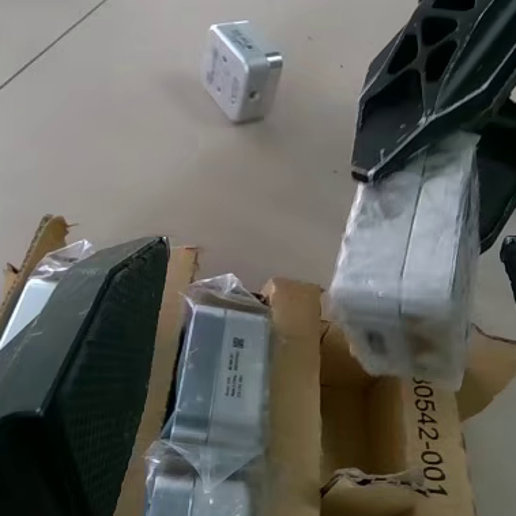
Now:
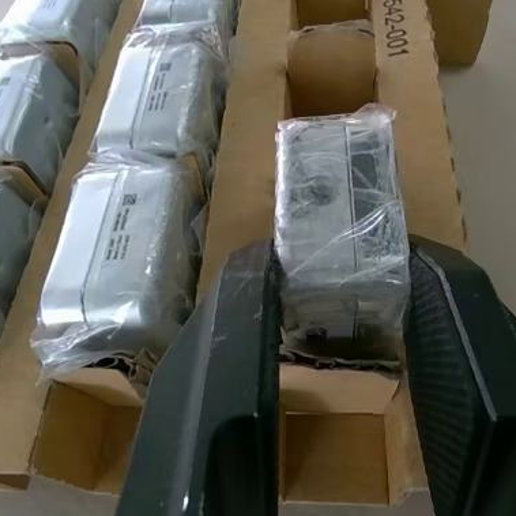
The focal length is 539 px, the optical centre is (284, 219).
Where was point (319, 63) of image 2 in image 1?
[362, 501]
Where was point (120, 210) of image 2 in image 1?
out of view
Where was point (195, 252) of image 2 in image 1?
out of view
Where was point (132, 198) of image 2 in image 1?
out of view
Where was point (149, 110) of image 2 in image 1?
out of view
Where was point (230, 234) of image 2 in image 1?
out of view
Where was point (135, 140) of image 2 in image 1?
out of view
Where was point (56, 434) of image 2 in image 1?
out of view
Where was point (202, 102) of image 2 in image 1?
out of view
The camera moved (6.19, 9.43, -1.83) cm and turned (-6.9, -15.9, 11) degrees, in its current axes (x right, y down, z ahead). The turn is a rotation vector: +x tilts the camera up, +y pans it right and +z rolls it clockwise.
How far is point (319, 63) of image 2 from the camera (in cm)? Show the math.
Match in image 1: (362, 501)
Lens distortion: small
With the camera's turn undone = (362, 501) rotated by (6.9, 15.9, -11) degrees = (566, 410)
Parallax in y = 410 − 63 = 347 px
Pixels from centre = 410 − 219 = 191 px
Depth = (focal length × move down − pixels from centre × move ahead) ÷ parallax = (539 × 9.43 − 191 × (-1.83)) ÷ 347 = (5082.77 − (-349.53)) ÷ 347 = 5432.3 ÷ 347 = 15.7 cm
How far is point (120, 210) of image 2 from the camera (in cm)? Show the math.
Match in image 1: out of view, so can't triangulate
Depth by eye ≈ 11.5 cm
